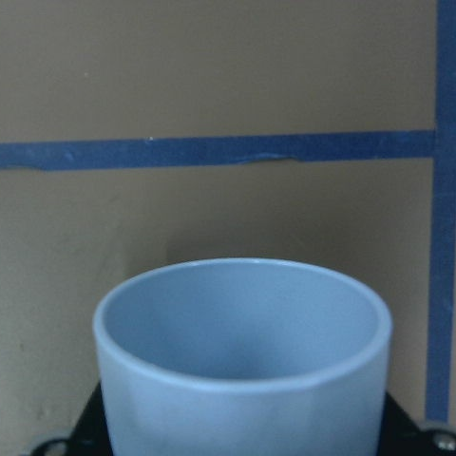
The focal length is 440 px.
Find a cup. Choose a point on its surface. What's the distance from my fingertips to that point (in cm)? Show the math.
Where the fingertips would meet: at (233, 388), depth: about 16.0 cm
Cup: at (231, 356), depth: about 15.2 cm
Forward = object depth - fingertip depth = 15.2 - 16.0 = -0.8 cm
Right of the fingertips: about -0.1 cm
Down from the fingertips: about -1.4 cm
Straight-line distance = sqrt(forward^2 + right^2 + down^2) = sqrt((-0.8)^2 + (-0.1)^2 + (-1.4)^2) = 1.6 cm
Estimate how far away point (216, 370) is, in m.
0.151
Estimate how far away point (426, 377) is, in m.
0.177
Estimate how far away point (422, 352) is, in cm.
17.6
